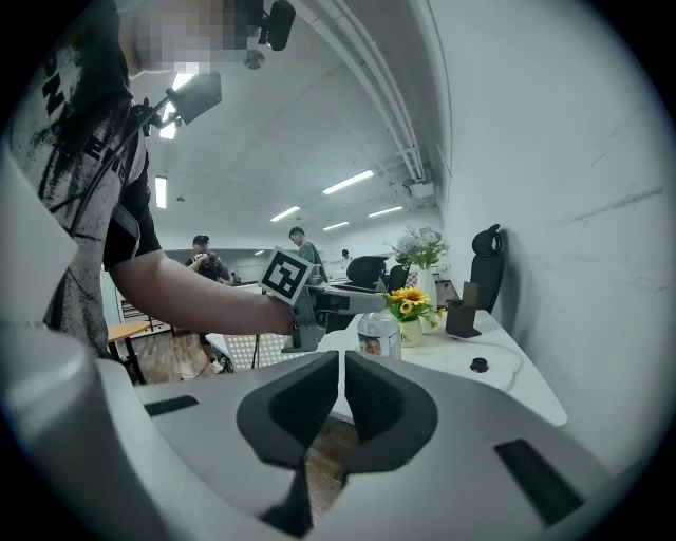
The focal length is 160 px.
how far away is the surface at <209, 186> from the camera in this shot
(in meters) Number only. 3.206
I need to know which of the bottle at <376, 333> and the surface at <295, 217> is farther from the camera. surface at <295, 217>
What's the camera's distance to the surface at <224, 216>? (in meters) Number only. 4.462
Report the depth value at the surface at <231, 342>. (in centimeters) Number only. 35.3
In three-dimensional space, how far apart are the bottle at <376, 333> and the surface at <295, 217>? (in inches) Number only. 247.5
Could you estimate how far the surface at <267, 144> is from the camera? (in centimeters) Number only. 253.1
